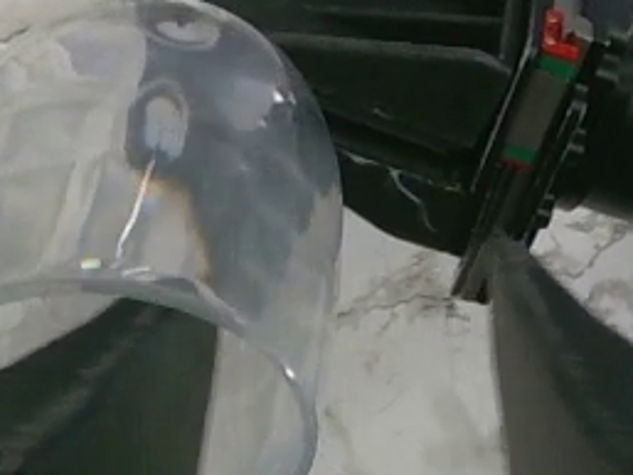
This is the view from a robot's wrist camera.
<question>Calculate the distance from pixel (528,395) to pixel (538,276). In meters, please. Number only.</question>
<answer>0.021</answer>
<question>how far is pixel (437,244) from pixel (102,375) in real life
In meters, please. Number only.</question>
<answer>0.138</answer>
<question>Is pixel (161,259) or pixel (528,395) the nearer one?</question>
<answer>pixel (528,395)</answer>
<question>Camera-to-pixel (538,276) range, in meters? Number only.</question>
<answer>0.126</answer>
<question>Please tell me the depth of pixel (350,203) as seen from the camera. In meters, please. Number only.</question>
<answer>0.223</answer>
<question>depth from camera for pixel (437,244)
In meters, please. Number only.</question>
<answer>0.226</answer>
